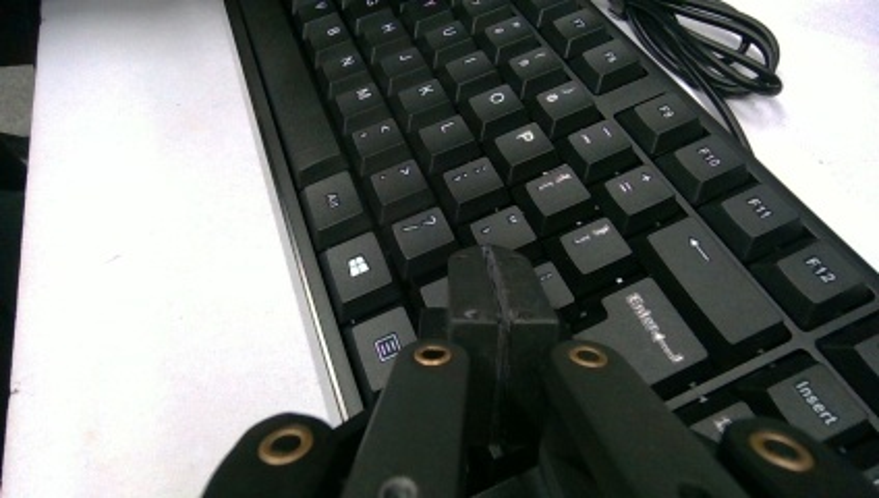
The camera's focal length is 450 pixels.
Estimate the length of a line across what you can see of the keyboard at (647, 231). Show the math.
Actual size ≈ 15.9 cm
Endpoints: (274, 182), (861, 260)
Size in the image = √((861 − 274)² + (260 − 182)²) = 592 px
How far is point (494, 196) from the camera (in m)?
0.13
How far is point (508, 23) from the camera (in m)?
0.16
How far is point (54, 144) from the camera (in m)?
0.18
